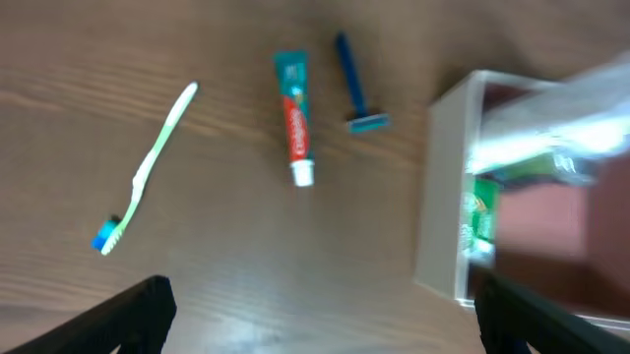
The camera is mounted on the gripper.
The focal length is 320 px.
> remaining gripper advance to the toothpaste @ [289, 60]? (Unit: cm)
29.0 cm
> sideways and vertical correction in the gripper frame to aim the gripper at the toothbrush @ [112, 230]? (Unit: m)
0.197 m to the left, then 0.107 m down
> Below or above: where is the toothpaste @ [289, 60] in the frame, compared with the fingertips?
above
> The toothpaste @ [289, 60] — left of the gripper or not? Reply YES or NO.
YES
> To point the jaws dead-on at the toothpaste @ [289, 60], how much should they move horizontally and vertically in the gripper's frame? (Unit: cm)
3.0 cm to the left, then 3.5 cm up
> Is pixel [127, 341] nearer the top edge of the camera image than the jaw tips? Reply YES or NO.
NO
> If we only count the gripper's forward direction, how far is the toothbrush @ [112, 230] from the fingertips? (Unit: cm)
17.9 cm
